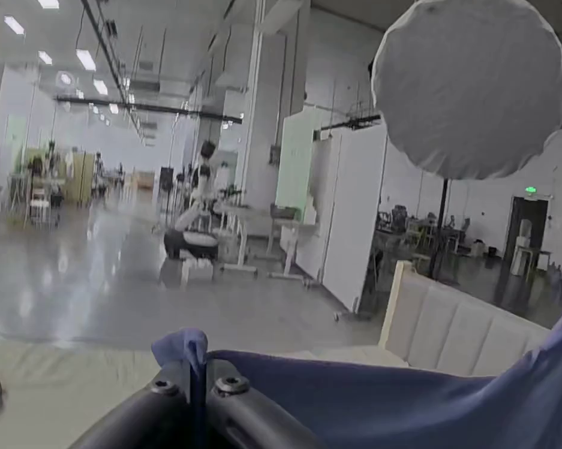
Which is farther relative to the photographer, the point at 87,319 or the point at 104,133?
the point at 104,133

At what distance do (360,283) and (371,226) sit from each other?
1.696 feet

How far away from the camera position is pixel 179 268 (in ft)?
12.66

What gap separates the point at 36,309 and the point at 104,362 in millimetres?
1711

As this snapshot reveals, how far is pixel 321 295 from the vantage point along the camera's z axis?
377.0cm

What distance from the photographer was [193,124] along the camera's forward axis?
7.43 m

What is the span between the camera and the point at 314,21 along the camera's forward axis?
6.39 m

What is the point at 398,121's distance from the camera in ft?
4.35

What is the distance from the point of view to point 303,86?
20.401 ft

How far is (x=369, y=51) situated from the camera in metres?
7.23

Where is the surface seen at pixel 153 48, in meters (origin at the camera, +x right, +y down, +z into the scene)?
(-3.072, -4.544, 7.490)

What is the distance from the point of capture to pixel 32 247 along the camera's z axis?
3.46 meters

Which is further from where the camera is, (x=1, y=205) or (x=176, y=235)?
(x=1, y=205)

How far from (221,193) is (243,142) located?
2237mm

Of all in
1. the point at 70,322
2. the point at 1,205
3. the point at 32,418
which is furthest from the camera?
the point at 1,205

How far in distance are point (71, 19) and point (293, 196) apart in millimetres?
5997

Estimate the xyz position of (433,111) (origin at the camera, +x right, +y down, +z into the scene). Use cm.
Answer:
(62.6, -43.4, 124.5)

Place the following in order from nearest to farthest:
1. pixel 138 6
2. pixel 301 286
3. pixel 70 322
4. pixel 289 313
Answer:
1. pixel 70 322
2. pixel 289 313
3. pixel 301 286
4. pixel 138 6

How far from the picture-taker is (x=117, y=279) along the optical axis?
10.209ft

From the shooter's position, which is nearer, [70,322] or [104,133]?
[70,322]

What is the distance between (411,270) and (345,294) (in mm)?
1979

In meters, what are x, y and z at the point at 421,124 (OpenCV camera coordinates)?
(0.588, -0.395, 1.303)

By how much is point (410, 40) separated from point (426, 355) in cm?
114.8
